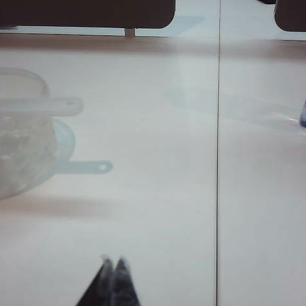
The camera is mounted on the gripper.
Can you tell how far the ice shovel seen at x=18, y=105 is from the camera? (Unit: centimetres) 27.2 cm
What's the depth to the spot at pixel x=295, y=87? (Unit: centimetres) 46.3 cm
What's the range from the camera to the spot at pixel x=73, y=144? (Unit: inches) 13.7 in
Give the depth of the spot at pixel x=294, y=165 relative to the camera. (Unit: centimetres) 31.5 cm
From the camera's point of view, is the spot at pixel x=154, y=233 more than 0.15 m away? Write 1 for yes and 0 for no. 1
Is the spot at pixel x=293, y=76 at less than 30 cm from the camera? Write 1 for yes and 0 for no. 0
